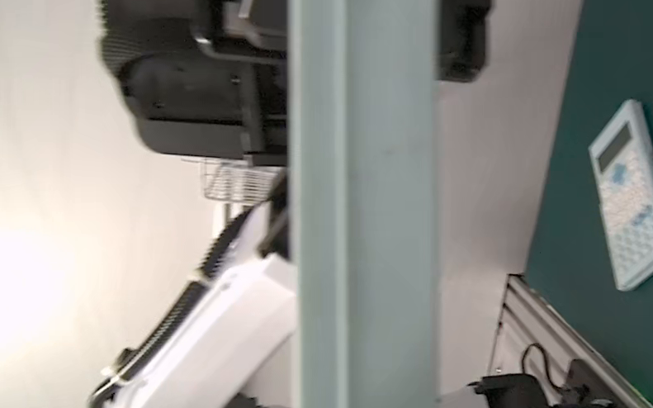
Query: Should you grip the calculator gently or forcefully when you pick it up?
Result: Gently
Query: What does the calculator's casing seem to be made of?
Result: It seems to be made of plastic.
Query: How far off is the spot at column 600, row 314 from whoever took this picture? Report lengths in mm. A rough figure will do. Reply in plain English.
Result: About 533 mm.
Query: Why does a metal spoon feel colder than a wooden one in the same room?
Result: Metal conducts heat away from the skin faster than wood does.
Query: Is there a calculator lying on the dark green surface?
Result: Yes, there is.
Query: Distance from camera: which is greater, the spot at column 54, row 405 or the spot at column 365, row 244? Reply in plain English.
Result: The spot at column 54, row 405 is further away.
